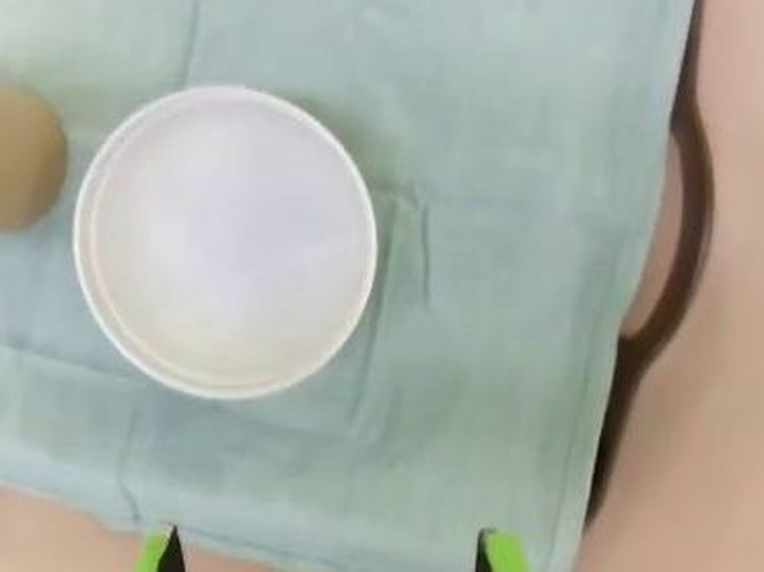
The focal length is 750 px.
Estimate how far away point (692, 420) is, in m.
0.302
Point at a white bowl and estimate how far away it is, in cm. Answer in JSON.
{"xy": [225, 247], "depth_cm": 30.7}
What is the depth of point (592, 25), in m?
0.260
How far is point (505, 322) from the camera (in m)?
0.300
